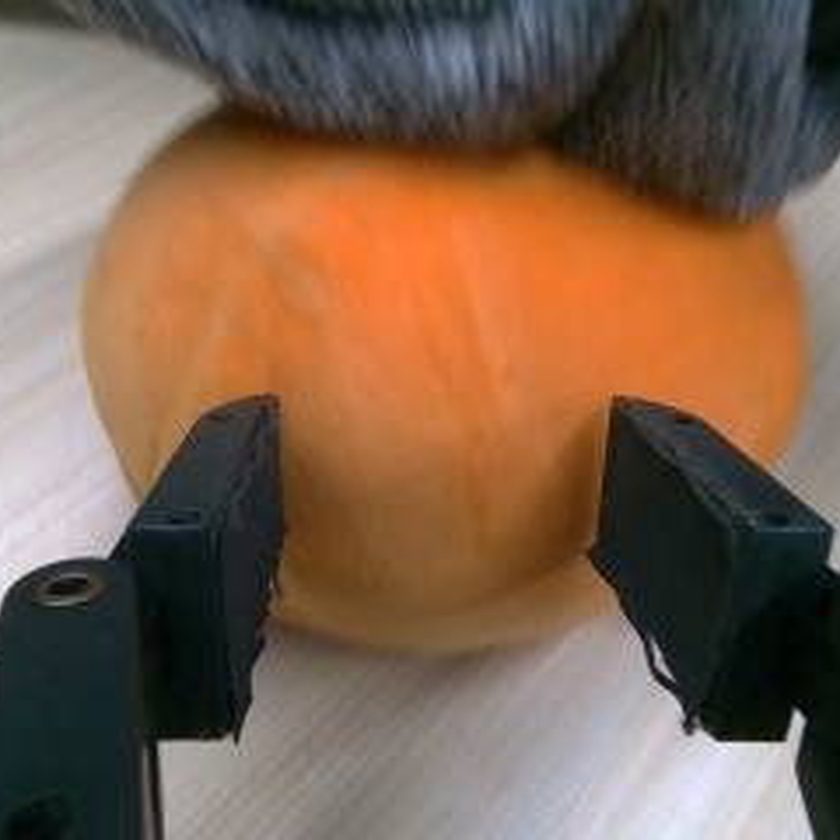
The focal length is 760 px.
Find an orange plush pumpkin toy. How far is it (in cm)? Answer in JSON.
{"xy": [446, 292], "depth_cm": 11.6}
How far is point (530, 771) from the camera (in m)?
0.149
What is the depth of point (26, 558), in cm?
16.0
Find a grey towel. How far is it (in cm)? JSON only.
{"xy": [698, 96], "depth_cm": 11.9}
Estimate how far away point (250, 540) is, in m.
0.083
